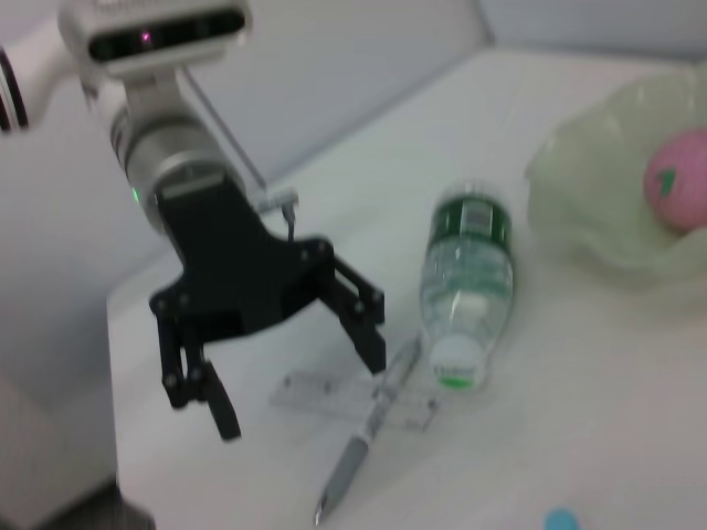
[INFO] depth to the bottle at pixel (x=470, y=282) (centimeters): 41.6
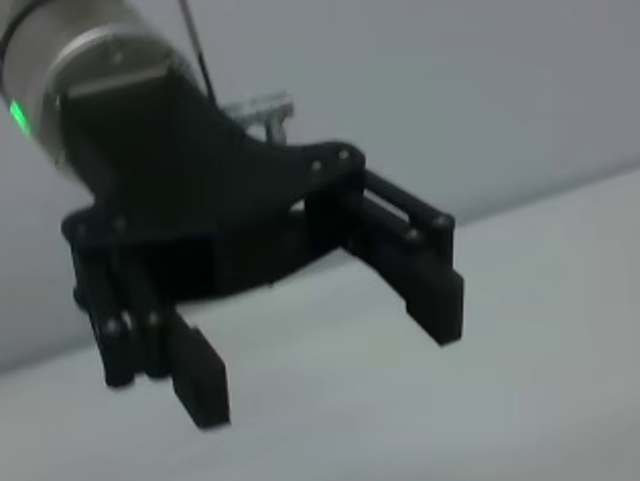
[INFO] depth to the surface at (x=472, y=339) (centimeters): 69.4
